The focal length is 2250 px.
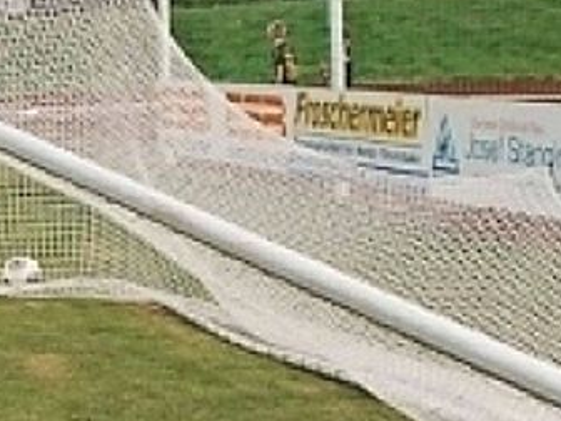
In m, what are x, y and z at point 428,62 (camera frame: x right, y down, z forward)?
(1.37, -1.37, 20.86)

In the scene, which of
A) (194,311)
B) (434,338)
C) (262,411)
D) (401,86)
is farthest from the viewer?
(401,86)

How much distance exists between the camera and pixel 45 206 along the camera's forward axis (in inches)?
510

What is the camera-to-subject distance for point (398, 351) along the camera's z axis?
930 cm

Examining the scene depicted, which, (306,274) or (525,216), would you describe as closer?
(306,274)

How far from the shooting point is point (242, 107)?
17.0 m

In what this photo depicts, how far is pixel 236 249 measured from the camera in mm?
5448

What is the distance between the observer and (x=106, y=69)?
1419cm

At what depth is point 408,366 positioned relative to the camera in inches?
360

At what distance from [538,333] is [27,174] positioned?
367cm

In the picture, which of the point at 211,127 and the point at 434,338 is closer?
the point at 434,338

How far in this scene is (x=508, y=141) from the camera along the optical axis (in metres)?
13.4

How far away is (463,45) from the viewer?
20.3 metres

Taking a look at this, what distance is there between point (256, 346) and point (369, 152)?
4.56 metres

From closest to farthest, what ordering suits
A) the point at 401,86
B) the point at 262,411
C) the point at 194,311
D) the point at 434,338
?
the point at 434,338, the point at 262,411, the point at 194,311, the point at 401,86

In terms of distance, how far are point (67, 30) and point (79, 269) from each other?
68.0 inches

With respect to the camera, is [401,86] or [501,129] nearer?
[501,129]

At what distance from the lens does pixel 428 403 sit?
8.76 metres

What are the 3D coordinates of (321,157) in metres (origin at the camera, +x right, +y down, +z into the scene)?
(0.21, -0.27, 11.46)

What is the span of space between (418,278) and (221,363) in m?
1.38

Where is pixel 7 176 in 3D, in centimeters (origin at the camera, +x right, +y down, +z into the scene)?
(-156, -19, 1276)

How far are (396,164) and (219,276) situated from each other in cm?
353

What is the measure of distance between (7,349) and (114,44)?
4.01 meters
